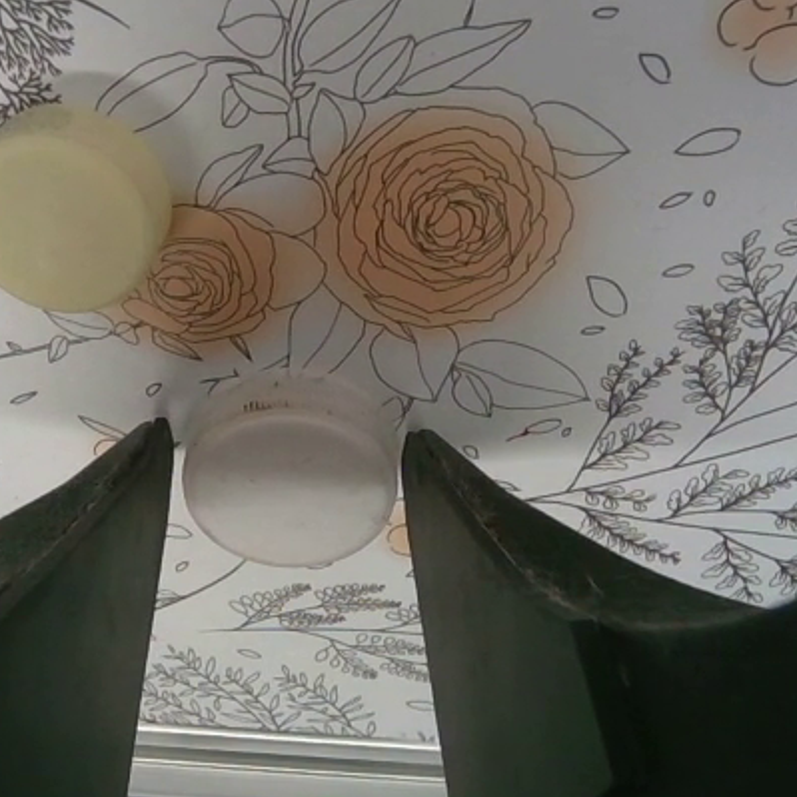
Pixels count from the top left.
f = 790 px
If detections are sorted by top-left-origin y in ascending order, which comes first, the white cap at (292, 468) or the pale yellow cap at (64, 210)?
the pale yellow cap
With scissors working up from the picture's bottom, which of the white cap at (292, 468) or the pale yellow cap at (64, 210) do they reach first?
the white cap
For a vector drawn from the white cap at (292, 468) to the pale yellow cap at (64, 210) in image coordinates, does its horizontal component point left or right?
left
Answer false or true: the white cap at (292, 468) is to the left of the pale yellow cap at (64, 210).
false
